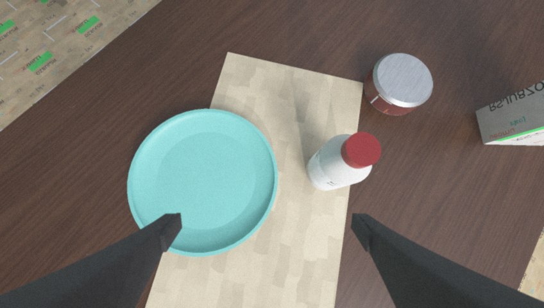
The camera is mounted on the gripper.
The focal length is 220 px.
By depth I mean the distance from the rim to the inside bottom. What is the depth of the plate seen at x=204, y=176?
1.2 centimeters

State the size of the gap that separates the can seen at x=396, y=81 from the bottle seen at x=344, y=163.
9.8 centimeters

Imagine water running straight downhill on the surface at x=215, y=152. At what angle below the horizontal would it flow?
0 deg

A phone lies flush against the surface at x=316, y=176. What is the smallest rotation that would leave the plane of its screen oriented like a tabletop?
90 deg

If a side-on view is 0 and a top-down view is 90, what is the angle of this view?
76 deg

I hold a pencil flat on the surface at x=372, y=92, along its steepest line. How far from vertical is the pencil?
0 deg

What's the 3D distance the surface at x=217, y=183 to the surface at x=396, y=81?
27.6 centimeters

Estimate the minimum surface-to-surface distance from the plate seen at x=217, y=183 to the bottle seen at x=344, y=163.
3.9 centimeters

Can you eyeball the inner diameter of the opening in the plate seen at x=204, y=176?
17.4 centimeters

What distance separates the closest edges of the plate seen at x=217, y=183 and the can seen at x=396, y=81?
16.4 centimeters

